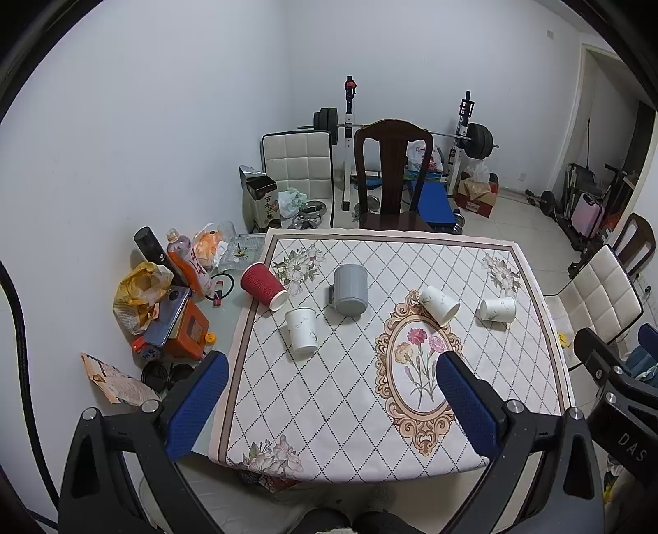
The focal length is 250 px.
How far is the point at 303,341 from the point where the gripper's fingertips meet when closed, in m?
0.41

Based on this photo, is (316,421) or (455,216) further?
(455,216)

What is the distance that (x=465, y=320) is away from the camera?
0.59 metres

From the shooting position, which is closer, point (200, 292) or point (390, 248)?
point (200, 292)

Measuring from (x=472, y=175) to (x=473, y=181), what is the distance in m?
0.06

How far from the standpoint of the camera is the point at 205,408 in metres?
0.09

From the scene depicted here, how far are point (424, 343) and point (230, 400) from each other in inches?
18.43

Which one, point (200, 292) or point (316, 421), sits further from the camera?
point (200, 292)

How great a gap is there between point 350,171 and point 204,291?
202.4 cm

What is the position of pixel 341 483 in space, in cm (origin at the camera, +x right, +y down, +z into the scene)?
(2.2, 40.6, 37.9)

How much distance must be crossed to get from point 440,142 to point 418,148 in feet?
1.33

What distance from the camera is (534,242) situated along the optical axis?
5.993 ft

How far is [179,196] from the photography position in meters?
0.68

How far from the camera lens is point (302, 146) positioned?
1.30 metres

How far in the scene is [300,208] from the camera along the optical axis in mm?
1383

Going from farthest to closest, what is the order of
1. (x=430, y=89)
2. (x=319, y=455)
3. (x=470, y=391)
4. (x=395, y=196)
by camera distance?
(x=430, y=89), (x=395, y=196), (x=319, y=455), (x=470, y=391)

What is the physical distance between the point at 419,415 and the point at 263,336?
1.330ft

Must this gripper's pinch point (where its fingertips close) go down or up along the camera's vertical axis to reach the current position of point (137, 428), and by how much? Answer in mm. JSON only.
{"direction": "down", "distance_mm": 17}

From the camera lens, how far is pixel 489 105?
5.307 ft

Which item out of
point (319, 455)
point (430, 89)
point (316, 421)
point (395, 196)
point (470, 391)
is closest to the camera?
point (470, 391)

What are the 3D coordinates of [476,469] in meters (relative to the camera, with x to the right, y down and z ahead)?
(0.317, 0.415, 0.359)

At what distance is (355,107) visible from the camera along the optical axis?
185.2 centimetres

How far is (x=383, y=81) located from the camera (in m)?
1.64

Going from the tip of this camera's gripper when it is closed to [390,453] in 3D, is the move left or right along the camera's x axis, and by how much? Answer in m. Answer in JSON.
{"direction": "right", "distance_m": 0.120}

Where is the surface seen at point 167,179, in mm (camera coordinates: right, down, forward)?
(-492, -301, 607)

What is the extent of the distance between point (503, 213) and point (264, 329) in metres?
2.59

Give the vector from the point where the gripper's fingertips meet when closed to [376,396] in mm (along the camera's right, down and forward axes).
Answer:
(99, 216, 358)
